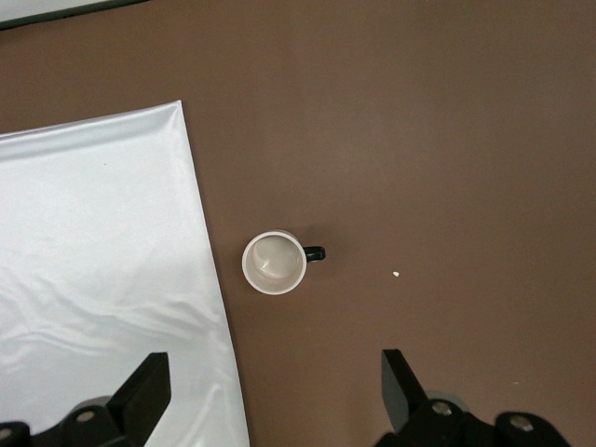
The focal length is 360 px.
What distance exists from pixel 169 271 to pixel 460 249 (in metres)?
0.505

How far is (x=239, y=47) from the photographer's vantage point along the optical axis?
0.597m

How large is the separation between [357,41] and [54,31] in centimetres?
50.4

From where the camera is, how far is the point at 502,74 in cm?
60.0

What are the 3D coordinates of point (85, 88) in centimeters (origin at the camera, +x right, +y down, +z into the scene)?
(-36.2, -23.1, 60.1)

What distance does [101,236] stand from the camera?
62.0cm

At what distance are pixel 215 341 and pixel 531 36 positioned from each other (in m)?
0.746

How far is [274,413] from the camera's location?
0.645m

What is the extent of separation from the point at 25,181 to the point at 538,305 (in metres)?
0.918

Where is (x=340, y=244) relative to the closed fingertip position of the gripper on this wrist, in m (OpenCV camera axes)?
(0.080, -0.026, 0.459)

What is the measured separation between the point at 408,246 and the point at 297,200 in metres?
0.207

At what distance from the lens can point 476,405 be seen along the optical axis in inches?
25.38

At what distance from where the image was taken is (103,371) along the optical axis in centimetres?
63.7

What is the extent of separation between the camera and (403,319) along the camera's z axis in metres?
0.633

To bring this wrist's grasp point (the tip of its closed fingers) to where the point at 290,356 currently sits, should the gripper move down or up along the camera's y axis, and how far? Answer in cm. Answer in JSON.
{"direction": "down", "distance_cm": 17.3}

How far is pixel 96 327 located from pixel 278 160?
43.5cm

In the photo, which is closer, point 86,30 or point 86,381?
point 86,30

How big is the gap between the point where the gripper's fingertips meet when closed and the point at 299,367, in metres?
0.514

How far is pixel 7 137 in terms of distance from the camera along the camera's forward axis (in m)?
0.604

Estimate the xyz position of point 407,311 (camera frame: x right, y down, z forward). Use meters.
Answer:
(0.188, 0.152, 0.631)

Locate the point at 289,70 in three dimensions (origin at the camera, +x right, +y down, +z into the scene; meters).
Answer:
(-0.019, -0.258, 0.600)

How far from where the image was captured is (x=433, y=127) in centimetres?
60.7

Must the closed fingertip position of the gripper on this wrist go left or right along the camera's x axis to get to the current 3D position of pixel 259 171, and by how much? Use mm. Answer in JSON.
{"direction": "left", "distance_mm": 59}
